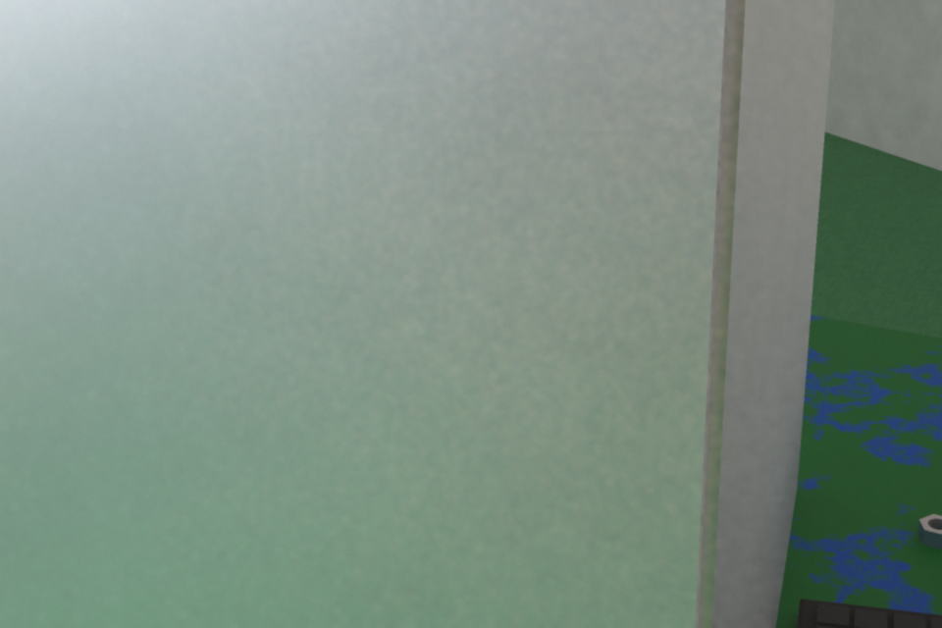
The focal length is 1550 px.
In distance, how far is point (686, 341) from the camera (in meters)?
0.36

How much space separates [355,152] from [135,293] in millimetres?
74

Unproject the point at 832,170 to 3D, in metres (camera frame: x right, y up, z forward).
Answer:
(0.869, 0.346, 3.719)

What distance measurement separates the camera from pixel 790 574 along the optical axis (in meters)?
0.86

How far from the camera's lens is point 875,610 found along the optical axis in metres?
0.80

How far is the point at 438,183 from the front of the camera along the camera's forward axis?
360 mm

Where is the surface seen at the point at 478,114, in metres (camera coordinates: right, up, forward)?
(0.002, 0.045, 0.350)

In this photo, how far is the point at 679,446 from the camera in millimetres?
371

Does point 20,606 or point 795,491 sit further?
point 795,491

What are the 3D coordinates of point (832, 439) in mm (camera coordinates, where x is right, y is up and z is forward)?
(234, -81, 1001)

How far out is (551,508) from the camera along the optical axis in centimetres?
38.8

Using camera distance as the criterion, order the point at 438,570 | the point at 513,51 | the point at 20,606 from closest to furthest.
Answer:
the point at 513,51 < the point at 438,570 < the point at 20,606

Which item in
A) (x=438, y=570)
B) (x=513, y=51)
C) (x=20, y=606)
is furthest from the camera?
(x=20, y=606)

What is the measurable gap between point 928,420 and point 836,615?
265 millimetres

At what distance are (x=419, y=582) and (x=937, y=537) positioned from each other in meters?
0.55

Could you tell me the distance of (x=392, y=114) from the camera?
356 millimetres

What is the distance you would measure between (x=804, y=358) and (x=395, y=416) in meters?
0.52

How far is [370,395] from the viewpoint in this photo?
1.274 ft

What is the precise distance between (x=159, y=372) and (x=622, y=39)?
5.99 inches

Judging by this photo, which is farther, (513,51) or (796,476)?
(796,476)

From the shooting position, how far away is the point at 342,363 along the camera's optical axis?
387 mm

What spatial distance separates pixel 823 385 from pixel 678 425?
2.391 ft
